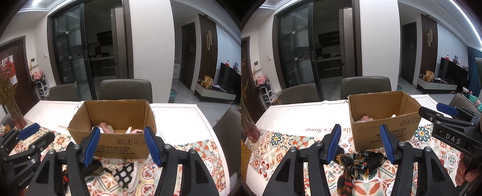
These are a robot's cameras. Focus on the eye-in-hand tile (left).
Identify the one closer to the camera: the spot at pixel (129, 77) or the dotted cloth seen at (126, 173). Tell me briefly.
the dotted cloth seen at (126, 173)

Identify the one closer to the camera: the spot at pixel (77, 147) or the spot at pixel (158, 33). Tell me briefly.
the spot at pixel (77, 147)

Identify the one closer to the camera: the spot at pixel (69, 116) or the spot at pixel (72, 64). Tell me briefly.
the spot at pixel (69, 116)

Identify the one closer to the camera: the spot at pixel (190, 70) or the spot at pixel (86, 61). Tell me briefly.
the spot at pixel (86, 61)

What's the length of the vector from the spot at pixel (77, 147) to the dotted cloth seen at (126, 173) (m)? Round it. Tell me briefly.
About 0.21 m.

